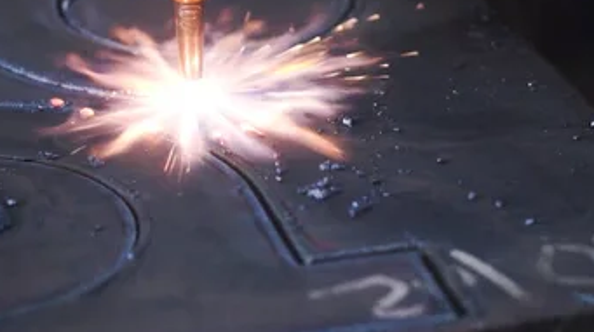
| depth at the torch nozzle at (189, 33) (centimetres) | 112.0 |
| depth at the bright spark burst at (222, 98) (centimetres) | 116.1 |
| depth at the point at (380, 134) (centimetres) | 110.8 |
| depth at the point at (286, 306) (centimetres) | 95.3 |
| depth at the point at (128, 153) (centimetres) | 108.6 |
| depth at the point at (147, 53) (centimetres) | 121.5 |
